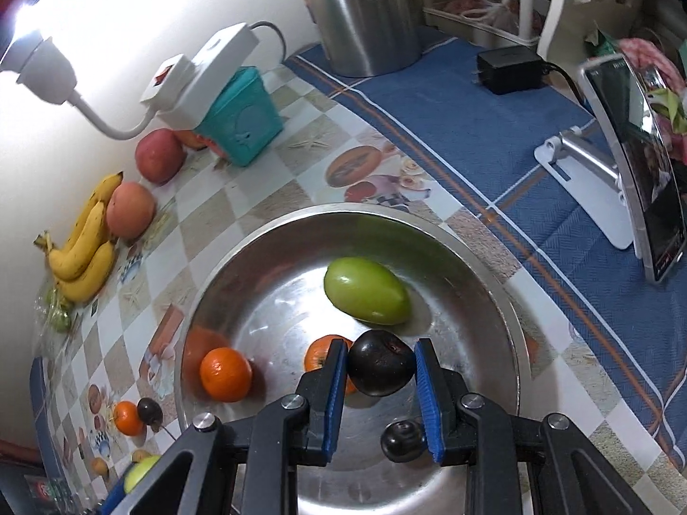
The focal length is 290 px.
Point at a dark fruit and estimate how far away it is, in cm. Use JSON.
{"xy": [380, 362], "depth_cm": 11.3}
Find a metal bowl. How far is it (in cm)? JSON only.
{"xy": [364, 506], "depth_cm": 14.2}
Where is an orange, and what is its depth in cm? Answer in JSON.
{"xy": [225, 369], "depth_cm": 16.2}
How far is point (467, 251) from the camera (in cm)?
15.6
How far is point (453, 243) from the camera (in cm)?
15.9
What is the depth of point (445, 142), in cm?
22.6
